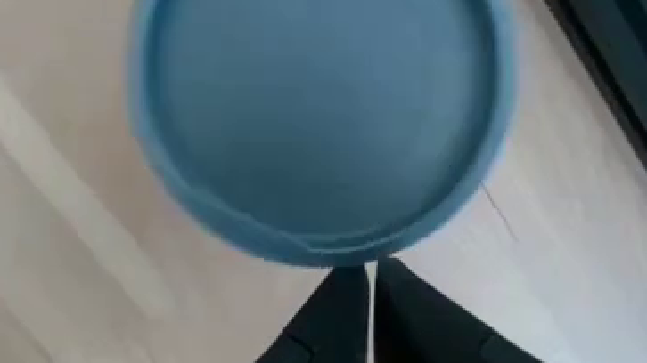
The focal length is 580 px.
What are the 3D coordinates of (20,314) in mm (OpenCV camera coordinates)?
(-97, 43, 180)

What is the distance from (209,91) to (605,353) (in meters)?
0.173

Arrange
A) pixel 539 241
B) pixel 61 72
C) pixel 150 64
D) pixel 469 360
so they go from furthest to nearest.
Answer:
pixel 539 241
pixel 61 72
pixel 150 64
pixel 469 360

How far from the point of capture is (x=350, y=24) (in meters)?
0.103

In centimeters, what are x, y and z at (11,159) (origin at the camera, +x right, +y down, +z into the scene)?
(-9.5, -0.7, 17.3)

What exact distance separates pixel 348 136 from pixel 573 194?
11.8 centimetres

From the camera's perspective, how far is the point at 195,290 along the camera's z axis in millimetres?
184

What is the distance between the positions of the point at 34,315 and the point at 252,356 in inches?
2.81

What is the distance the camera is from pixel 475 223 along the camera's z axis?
190 millimetres

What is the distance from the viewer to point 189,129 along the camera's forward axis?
10.1cm

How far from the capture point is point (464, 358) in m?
0.068

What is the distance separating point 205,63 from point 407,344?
0.190 ft

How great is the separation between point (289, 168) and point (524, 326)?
13.2cm

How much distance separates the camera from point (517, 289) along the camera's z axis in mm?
195

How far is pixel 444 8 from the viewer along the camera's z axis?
104 millimetres

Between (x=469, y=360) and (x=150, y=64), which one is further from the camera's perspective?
(x=150, y=64)

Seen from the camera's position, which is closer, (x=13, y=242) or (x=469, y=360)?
(x=469, y=360)

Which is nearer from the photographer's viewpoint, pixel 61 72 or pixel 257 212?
pixel 257 212

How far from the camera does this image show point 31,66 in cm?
16.9

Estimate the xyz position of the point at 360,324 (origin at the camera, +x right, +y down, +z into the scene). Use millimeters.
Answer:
(5, 20, 81)

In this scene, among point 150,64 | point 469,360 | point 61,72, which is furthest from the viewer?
point 61,72

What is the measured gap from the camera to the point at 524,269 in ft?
0.638

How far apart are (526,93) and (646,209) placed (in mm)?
58
